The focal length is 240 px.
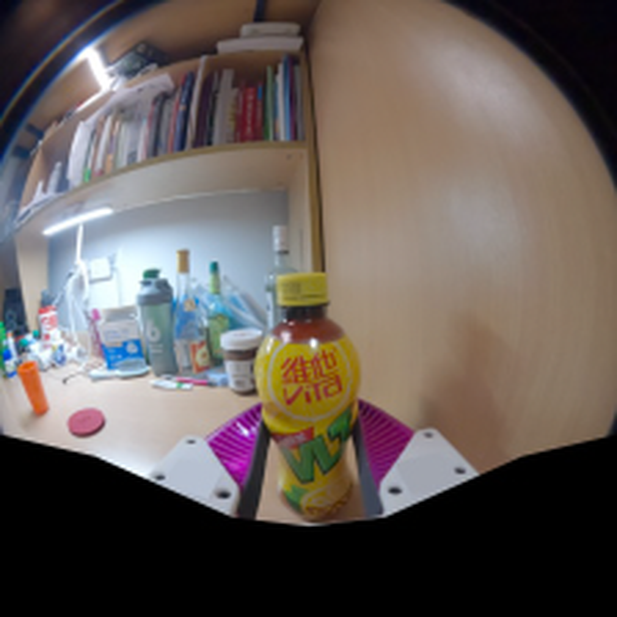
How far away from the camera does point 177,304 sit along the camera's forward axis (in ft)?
1.504

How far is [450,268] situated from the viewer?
0.495 feet

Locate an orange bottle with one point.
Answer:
(31, 381)

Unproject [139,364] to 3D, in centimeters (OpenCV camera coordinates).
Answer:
(-42.7, 14.4, 47.5)

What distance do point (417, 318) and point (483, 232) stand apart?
0.100 m

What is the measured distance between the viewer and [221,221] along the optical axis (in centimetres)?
72.3

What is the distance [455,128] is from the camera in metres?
0.106

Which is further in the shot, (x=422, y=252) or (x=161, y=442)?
(x=161, y=442)

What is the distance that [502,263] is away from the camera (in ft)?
0.341

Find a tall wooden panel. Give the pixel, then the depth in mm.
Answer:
(455, 194), 130 mm

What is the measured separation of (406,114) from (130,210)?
902 mm

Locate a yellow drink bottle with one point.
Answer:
[309,392]

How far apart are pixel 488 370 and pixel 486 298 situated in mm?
46

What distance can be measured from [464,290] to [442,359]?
0.058 metres

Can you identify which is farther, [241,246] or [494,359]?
[241,246]

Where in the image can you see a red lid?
(86, 422)

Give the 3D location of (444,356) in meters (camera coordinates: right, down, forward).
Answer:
(0.104, 0.038, 0.163)

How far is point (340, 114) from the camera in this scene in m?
0.277

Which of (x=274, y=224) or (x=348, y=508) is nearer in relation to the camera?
(x=348, y=508)

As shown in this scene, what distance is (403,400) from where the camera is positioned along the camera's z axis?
0.220 m

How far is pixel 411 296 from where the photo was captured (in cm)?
20.2

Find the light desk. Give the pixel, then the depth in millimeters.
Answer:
(139,414), 297 millimeters
